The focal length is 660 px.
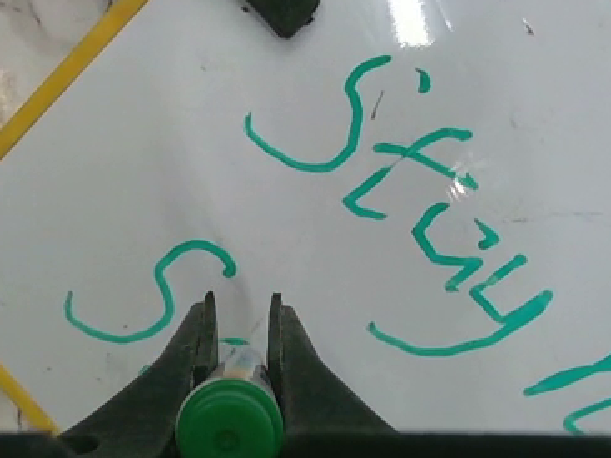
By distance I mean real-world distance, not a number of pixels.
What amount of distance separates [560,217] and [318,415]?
0.118 metres

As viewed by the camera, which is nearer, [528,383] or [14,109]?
[528,383]

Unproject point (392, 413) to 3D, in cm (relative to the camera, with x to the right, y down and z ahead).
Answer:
(2.6, 5.5, 19.7)

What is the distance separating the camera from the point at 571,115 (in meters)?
0.172

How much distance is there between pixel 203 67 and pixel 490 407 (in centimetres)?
12.8

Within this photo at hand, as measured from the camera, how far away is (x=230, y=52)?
0.591ft

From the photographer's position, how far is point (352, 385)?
0.196m

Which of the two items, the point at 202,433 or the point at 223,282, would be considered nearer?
the point at 202,433

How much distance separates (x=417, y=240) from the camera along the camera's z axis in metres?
0.186

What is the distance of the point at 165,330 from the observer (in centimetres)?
19.9

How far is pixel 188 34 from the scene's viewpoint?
180mm

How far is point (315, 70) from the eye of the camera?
179 mm

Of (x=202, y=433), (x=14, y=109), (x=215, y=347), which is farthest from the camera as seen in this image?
(x=14, y=109)

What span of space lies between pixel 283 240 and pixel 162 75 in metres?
0.058

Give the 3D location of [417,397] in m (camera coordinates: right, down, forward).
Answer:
(0.033, 0.050, 0.195)

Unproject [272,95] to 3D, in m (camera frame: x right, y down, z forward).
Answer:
(-0.009, -0.037, 0.182)

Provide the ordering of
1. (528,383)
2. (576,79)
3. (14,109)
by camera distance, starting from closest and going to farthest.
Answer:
(576,79) < (528,383) < (14,109)

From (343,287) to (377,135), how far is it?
0.044 metres

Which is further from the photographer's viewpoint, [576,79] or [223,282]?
[223,282]

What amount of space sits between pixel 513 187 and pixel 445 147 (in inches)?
0.83

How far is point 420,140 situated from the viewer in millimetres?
180

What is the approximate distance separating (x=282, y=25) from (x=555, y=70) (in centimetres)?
7.1

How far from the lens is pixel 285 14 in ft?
0.548
